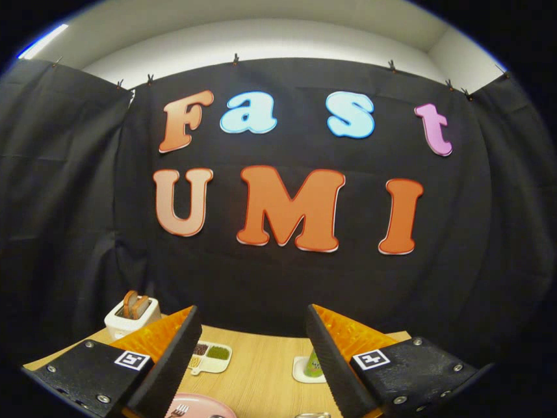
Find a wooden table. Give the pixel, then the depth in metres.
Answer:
(260,375), 0.411 metres

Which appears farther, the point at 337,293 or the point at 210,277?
the point at 210,277

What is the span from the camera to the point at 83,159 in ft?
2.11

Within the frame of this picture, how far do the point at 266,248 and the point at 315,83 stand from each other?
0.78 metres

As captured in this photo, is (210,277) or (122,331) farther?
(210,277)

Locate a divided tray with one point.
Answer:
(210, 357)

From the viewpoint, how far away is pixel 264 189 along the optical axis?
735 mm

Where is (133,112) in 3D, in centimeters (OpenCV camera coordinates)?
(-75.7, -62.1, 83.9)

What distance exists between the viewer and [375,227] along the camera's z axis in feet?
2.23

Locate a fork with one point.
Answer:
[176,413]

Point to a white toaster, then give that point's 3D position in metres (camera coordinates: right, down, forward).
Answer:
(132,318), at (-0.387, 0.335, 0.397)

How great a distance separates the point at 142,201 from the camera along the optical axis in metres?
0.84

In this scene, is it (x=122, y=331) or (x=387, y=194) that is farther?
(x=387, y=194)

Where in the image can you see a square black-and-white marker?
[132, 360]

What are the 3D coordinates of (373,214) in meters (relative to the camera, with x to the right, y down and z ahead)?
(0.327, 0.019, 0.681)

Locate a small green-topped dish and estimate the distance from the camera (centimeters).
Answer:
(308,368), 40.7 centimeters

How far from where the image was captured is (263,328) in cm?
74.2

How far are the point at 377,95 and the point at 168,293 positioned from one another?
1363 millimetres

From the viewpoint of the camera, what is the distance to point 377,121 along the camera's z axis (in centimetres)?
68.4

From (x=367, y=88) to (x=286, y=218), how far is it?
0.71 meters

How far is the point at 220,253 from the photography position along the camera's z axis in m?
0.77

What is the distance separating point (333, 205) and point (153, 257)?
817mm

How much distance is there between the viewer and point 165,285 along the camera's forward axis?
32.58 inches
